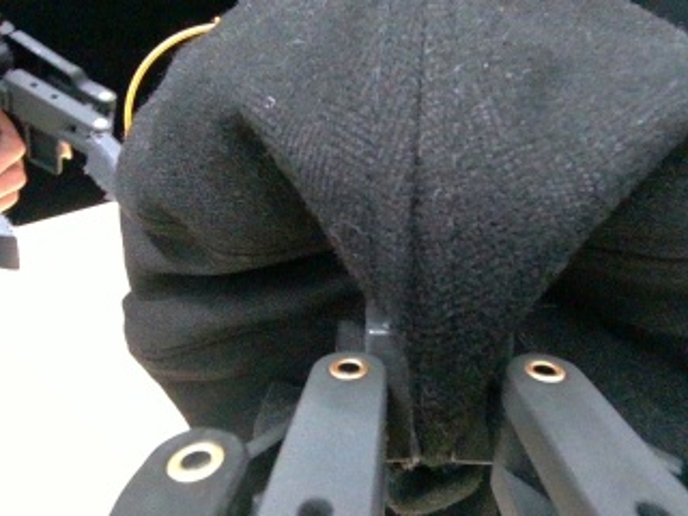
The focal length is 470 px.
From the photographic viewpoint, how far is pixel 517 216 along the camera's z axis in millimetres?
59

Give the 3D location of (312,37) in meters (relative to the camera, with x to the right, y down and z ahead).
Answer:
(-0.005, -0.034, 0.072)

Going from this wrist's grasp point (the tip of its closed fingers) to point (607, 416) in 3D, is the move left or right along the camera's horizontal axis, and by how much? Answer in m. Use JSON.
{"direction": "right", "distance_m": 0.020}

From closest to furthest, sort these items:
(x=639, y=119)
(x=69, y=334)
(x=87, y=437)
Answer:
(x=639, y=119), (x=87, y=437), (x=69, y=334)

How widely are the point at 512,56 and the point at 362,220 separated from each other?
0.032 metres

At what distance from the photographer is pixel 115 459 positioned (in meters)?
0.333

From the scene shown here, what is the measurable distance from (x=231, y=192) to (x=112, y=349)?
1.300ft

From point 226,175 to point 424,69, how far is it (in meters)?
0.035

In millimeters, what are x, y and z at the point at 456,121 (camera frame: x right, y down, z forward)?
(15, -18, 62)

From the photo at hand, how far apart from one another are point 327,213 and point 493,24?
0.037 meters

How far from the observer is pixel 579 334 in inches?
3.51

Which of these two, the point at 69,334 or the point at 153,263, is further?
the point at 69,334

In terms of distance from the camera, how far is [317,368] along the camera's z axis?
0.075m

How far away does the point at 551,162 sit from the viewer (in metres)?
0.059

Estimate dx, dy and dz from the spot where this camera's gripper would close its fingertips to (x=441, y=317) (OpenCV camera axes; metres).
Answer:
(-0.002, 0.002, -0.048)

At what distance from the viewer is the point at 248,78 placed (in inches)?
2.79

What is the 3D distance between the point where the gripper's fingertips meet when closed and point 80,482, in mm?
315

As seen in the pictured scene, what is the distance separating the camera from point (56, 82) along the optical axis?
0.245 m

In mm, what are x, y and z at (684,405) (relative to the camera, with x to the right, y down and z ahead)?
(63, 27, 82)

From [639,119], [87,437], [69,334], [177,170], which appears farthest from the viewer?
[69,334]

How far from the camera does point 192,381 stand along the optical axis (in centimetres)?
11.5

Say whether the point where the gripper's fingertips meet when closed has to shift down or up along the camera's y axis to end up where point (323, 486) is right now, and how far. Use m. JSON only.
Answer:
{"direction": "down", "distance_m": 0.019}

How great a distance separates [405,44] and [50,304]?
0.503 m

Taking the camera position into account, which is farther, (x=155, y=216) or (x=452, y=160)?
(x=155, y=216)

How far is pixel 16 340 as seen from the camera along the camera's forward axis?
426 millimetres
